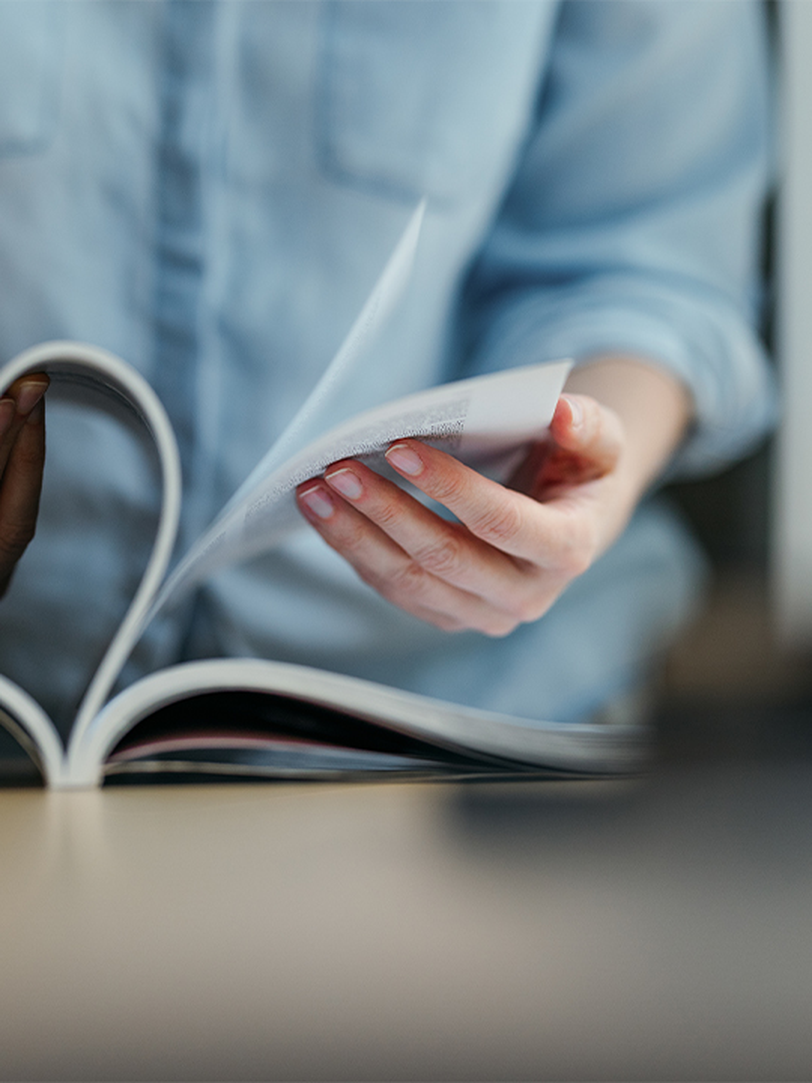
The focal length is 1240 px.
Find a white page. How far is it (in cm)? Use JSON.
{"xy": [423, 415], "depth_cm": 42.6}
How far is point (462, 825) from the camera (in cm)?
45.5
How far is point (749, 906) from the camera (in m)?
0.398
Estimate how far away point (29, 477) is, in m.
0.467
